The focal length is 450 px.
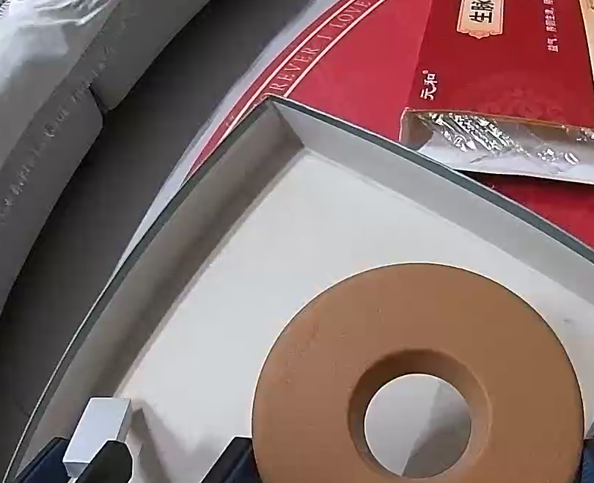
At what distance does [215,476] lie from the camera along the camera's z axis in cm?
8.9

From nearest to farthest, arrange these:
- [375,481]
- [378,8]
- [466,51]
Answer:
[375,481], [466,51], [378,8]

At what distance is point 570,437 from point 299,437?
0.213 ft

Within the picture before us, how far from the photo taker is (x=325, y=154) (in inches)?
9.48

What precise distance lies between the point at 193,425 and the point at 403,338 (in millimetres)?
131

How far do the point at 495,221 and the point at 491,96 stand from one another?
0.237 ft

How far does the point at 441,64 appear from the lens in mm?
224

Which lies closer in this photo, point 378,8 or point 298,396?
point 298,396

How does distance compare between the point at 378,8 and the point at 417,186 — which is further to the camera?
the point at 378,8

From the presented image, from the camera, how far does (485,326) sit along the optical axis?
0.102 metres

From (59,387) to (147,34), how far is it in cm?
86.1

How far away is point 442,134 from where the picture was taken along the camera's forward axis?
0.208 meters

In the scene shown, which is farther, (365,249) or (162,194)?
(162,194)

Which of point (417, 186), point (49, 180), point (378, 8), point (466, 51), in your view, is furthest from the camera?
point (49, 180)

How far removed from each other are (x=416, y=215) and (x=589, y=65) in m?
0.132

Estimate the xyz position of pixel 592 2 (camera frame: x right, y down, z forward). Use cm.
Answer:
(17.6, -17.0, 22.2)

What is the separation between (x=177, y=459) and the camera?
7.48 inches

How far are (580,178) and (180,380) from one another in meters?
0.213

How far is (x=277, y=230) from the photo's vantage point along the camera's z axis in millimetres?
228

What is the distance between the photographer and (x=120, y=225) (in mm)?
902

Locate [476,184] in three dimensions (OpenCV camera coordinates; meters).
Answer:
(0.069, -0.024, 0.168)

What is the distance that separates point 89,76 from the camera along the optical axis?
0.767 m

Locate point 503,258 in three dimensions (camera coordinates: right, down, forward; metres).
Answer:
(0.089, 0.006, 0.183)
